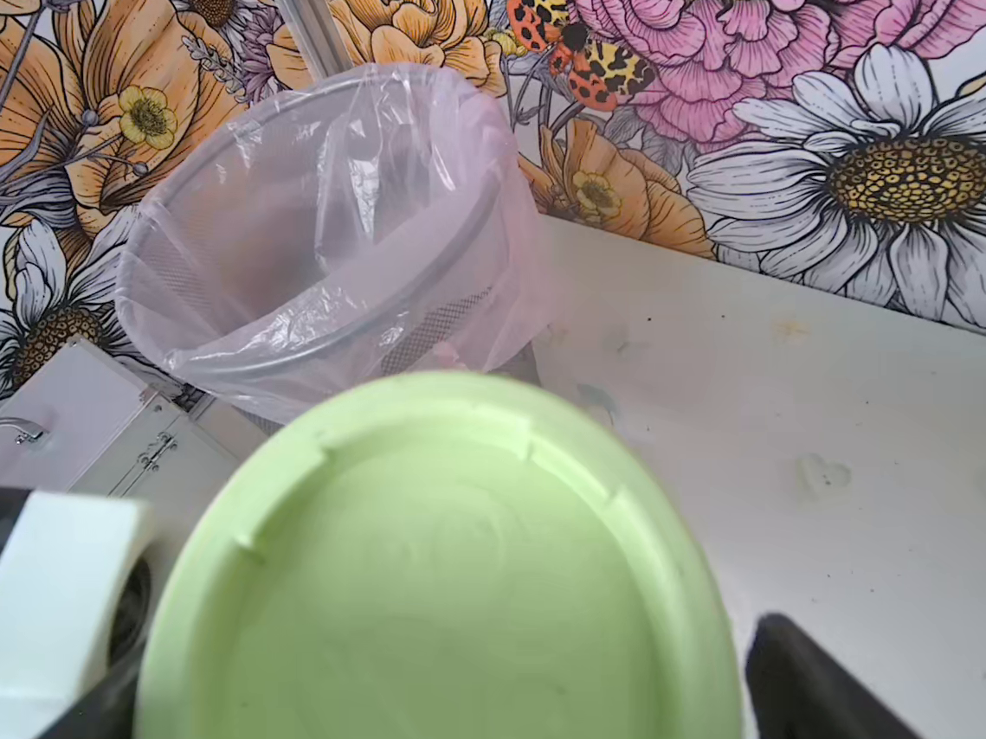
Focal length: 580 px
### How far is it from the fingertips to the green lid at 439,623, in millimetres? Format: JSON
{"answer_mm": 13}

